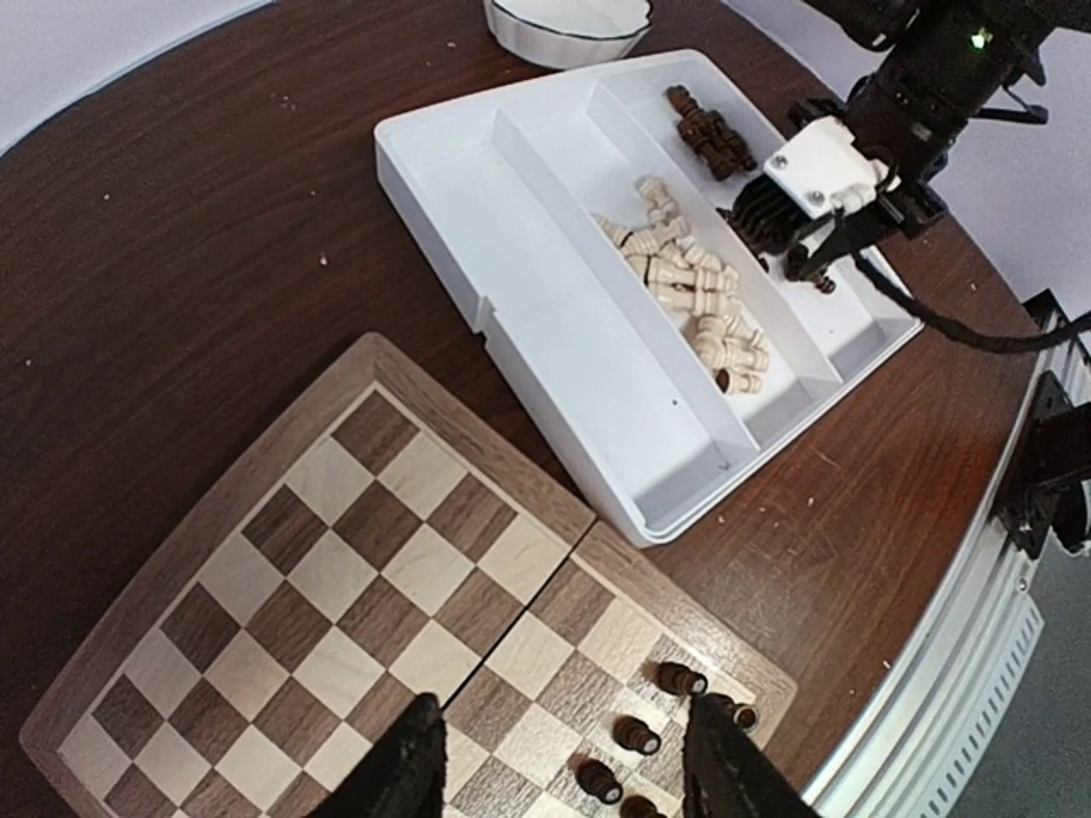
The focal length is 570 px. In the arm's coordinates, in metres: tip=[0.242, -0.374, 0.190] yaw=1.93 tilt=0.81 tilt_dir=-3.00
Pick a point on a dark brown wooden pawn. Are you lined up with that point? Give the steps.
Dark brown wooden pawn: at (675, 680)
Where the gripper would land if lowered straight down: (488, 668)
Gap right in the picture ~ 0.081 m
Gap up in the picture ~ -0.007 m
Picture right, in the arm's axes = (cos(yaw), sin(yaw)) = (cos(1.93), sin(1.93)) = (-0.352, 0.936)
Picture up, in the arm's axes = (-sin(yaw), cos(yaw)) = (-0.936, -0.352)
Move = gap right * picture right + gap up * picture up = 0.081 * (-0.352, 0.936) + (-0.007) * (-0.936, -0.352) = (-0.022, 0.078) m
Target = tip + move = (0.242, -0.374) + (-0.022, 0.078) = (0.220, -0.296) m
Length of the move = sqrt((-0.022)**2 + 0.078**2) = 0.081 m
Lined up (within 0.02 m)? 0.081 >= 0.02, so no
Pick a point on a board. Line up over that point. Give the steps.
Board: at (384, 558)
Where the gripper would land if lowered straight down: (488, 668)
Gap right in the picture ~ -0.048 m
Gap up in the picture ~ 0.046 m
Picture right, in the arm's axes = (cos(yaw), sin(yaw)) = (cos(1.93), sin(1.93)) = (-0.352, 0.936)
Picture up, in the arm's axes = (-sin(yaw), cos(yaw)) = (-0.936, -0.352)
Move = gap right * picture right + gap up * picture up = -0.048 * (-0.352, 0.936) + 0.046 * (-0.936, -0.352) = (-0.026, -0.061) m
Target = tip + move = (0.242, -0.374) + (-0.026, -0.061) = (0.216, -0.435) m
Length of the move = sqrt((-0.026)**2 + (-0.061)**2) = 0.066 m
Already lined up (within 0.02 m)? 0.066 >= 0.02, so no
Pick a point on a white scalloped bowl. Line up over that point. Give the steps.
White scalloped bowl: at (548, 33)
Where the gripper would land if lowered straight down: (488, 668)
Gap right in the picture ~ 0.014 m
Gap up in the picture ~ 0.401 m
Picture right, in the arm's axes = (cos(yaw), sin(yaw)) = (cos(1.93), sin(1.93)) = (-0.352, 0.936)
Picture up, in the arm's axes = (-sin(yaw), cos(yaw)) = (-0.936, -0.352)
Move = gap right * picture right + gap up * picture up = 0.014 * (-0.352, 0.936) + 0.401 * (-0.936, -0.352) = (-0.380, -0.128) m
Target = tip + move = (0.242, -0.374) + (-0.380, -0.128) = (-0.138, -0.502) m
Length of the move = sqrt((-0.380)**2 + (-0.128)**2) = 0.401 m
Already lined up (within 0.02 m)? 0.401 >= 0.02, so no
